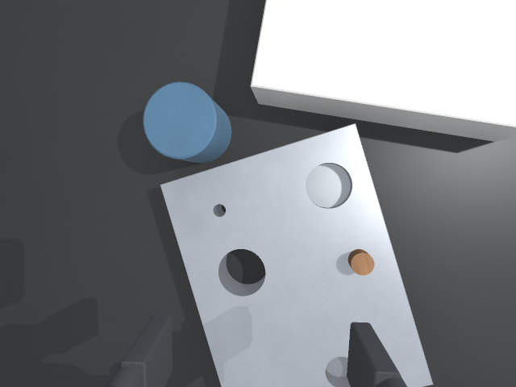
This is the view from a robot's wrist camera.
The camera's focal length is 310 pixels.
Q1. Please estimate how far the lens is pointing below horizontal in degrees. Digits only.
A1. 83

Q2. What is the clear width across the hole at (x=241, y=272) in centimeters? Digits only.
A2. 3

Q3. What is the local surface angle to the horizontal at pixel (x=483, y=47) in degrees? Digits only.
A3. 0

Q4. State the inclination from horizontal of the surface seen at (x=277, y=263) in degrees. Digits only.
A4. 0

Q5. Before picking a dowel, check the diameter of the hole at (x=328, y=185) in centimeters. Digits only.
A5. 3

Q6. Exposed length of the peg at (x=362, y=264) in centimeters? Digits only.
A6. 1

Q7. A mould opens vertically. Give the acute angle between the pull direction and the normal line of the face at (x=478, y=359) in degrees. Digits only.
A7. 0

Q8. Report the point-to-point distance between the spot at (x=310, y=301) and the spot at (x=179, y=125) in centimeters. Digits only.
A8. 14

